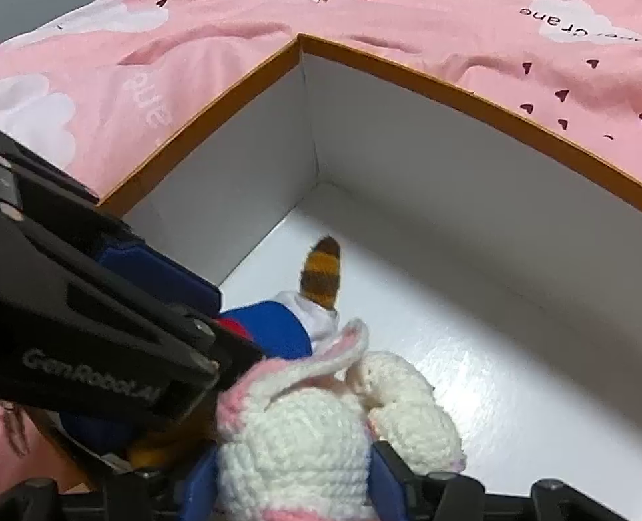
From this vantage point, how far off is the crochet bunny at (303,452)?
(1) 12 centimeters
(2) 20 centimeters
1
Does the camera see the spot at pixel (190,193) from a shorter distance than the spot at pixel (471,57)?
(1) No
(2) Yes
2
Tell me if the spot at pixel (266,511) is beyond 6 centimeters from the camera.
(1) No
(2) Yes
2
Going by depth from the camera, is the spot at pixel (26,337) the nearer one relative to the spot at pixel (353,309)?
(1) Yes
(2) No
1
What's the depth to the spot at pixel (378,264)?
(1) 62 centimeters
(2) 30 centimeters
2
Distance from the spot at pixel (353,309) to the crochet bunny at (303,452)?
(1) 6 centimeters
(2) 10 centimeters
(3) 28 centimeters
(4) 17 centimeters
4
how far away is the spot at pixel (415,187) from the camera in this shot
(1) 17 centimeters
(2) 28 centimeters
2
